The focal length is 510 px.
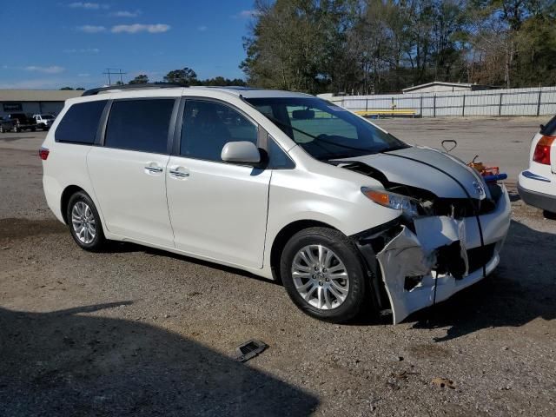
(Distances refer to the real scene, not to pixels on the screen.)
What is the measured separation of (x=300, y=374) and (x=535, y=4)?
5952 centimetres

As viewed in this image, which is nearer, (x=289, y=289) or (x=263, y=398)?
(x=263, y=398)

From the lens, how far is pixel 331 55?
68875 mm

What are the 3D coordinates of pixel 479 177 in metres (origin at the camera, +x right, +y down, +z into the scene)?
(1.75, -0.27, 4.42)

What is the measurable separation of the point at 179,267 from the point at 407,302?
2.70 meters

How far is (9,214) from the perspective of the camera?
8.43 meters

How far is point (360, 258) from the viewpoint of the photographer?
12.0 ft

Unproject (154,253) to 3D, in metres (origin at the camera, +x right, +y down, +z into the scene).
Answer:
(-1.45, 0.52, 5.96)

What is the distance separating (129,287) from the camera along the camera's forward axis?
4910mm

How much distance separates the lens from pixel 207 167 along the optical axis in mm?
4543

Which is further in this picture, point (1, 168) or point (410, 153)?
point (1, 168)

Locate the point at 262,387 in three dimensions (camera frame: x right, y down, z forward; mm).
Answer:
(-94, 1113, 3152)

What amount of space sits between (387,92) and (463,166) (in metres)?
77.4

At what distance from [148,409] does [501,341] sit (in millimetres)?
2453

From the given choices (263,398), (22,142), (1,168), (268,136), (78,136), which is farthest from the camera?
(22,142)

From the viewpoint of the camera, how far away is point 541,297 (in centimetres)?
432

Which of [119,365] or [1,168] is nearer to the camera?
[119,365]

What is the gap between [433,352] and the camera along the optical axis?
138 inches

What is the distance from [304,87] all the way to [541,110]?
34.5m

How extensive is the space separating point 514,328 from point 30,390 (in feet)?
11.1

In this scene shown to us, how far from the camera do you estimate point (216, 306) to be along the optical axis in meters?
4.41

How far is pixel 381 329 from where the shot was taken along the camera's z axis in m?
3.88

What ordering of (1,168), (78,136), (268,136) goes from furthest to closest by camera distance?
(1,168) → (78,136) → (268,136)
